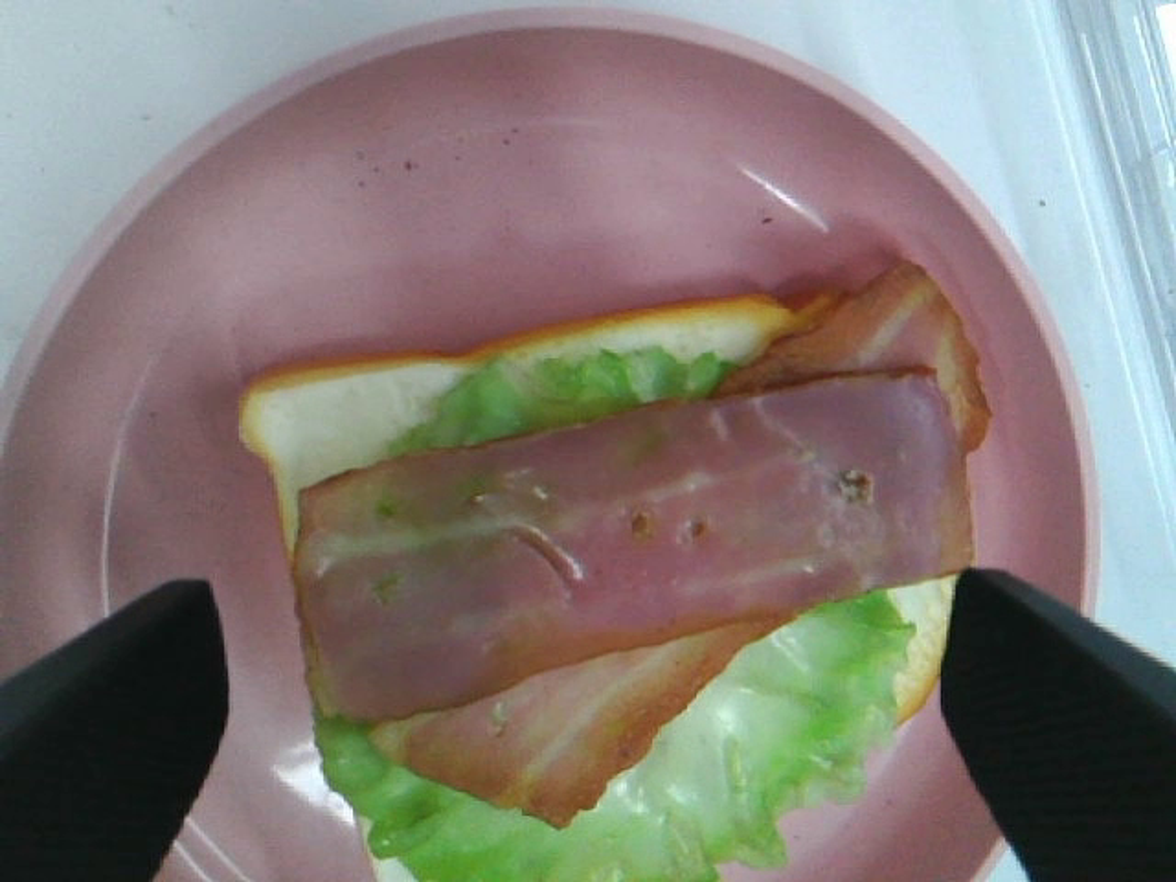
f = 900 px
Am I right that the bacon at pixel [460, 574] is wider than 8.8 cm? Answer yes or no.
No.
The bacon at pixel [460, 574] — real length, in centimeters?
Approx. 12.6 cm.
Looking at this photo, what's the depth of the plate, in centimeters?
Approx. 17.3 cm.
